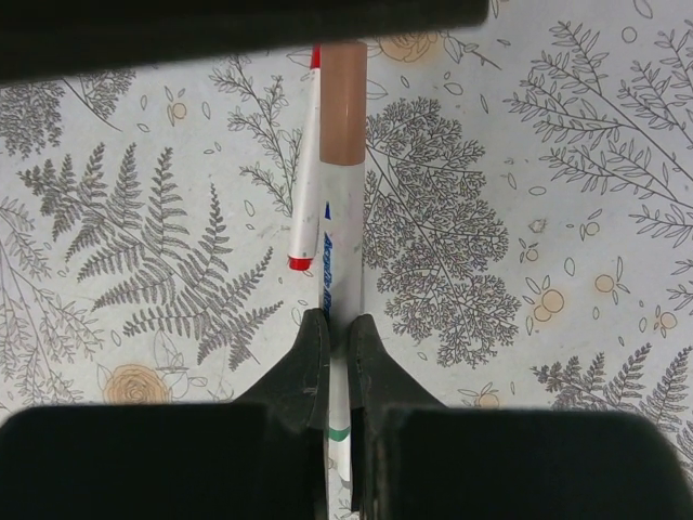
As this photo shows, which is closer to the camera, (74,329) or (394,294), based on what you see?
(394,294)

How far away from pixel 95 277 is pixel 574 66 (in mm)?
260

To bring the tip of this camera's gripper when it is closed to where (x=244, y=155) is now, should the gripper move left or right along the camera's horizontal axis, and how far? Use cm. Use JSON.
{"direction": "left", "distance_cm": 4.9}

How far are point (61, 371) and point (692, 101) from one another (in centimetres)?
34.8

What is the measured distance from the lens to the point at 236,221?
0.779 feet

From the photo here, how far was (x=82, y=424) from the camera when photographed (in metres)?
0.034

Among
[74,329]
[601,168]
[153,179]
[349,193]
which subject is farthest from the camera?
[74,329]

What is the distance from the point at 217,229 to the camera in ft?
0.786

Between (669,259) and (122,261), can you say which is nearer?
(669,259)

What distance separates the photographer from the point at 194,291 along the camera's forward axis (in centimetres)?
24.8

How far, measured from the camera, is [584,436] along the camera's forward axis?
0.108 feet

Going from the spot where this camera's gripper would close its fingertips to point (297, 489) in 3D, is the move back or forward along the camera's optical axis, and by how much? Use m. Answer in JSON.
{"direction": "back", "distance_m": 0.094}

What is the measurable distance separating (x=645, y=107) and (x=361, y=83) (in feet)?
0.493

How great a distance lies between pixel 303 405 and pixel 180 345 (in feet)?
0.651

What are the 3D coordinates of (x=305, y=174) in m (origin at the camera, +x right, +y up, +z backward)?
(-0.019, 0.039, -0.218)

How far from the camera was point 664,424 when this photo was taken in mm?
224

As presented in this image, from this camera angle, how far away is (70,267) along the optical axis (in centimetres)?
25.6

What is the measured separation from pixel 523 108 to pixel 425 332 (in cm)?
11.3

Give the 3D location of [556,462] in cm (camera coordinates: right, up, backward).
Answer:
(1.4, -1.4, -3.2)

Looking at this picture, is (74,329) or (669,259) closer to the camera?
(669,259)

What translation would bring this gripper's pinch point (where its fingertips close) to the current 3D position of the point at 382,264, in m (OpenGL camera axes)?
(0.019, 0.018, -0.081)

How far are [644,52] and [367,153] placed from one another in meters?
0.125

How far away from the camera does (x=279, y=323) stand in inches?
9.60

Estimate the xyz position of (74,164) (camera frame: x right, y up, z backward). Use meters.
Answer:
(-0.143, 0.050, -0.245)

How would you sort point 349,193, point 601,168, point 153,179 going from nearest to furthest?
point 349,193
point 601,168
point 153,179

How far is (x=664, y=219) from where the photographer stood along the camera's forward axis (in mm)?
208

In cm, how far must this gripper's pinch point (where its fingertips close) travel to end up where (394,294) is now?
8.7
